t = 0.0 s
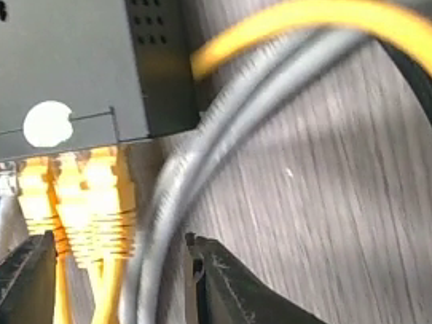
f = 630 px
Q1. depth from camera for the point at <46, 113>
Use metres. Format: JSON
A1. {"value_m": 0.177}

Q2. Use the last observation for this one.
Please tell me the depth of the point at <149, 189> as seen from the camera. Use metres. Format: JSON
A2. {"value_m": 0.201}

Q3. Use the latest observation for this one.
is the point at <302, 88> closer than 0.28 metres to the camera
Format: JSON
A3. {"value": true}

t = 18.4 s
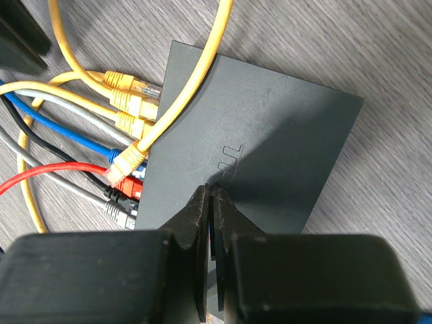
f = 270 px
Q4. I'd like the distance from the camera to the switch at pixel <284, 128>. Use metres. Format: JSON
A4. {"value_m": 0.130}

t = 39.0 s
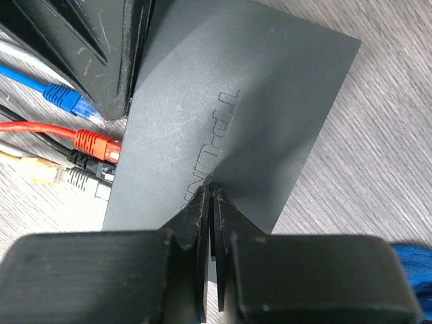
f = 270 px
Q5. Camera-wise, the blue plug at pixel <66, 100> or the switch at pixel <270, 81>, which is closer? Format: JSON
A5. {"value": "switch"}

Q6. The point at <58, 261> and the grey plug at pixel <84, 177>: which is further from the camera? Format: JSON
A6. {"value": "grey plug at pixel <84, 177>"}

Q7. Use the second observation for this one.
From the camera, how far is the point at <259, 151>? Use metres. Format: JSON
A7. {"value_m": 0.137}

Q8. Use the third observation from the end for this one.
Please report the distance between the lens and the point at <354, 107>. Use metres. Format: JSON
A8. {"value_m": 0.165}

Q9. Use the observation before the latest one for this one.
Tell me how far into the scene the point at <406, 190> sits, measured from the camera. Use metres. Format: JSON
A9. {"value_m": 0.140}

